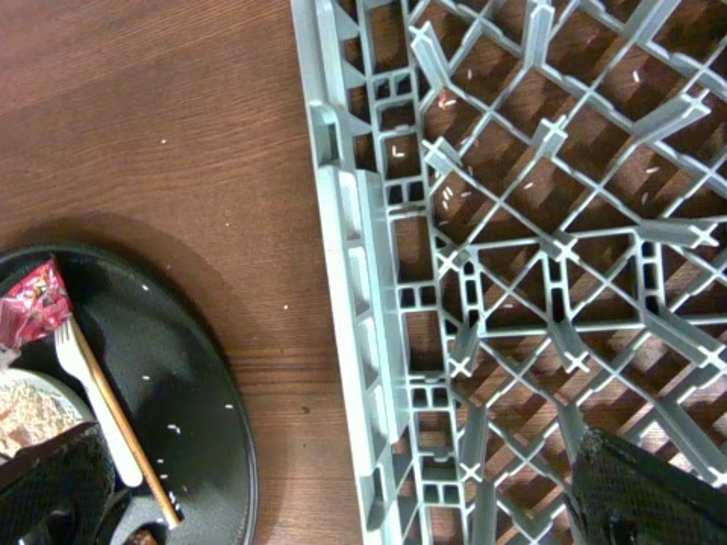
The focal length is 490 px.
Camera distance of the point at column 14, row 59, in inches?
16.3 inches
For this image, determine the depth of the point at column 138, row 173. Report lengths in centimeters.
38.9 centimeters
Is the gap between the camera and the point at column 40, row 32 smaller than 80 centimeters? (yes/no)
yes
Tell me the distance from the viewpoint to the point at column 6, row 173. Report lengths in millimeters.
429 millimeters
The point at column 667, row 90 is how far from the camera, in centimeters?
27.8 centimeters
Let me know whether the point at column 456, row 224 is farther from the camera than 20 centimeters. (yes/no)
yes
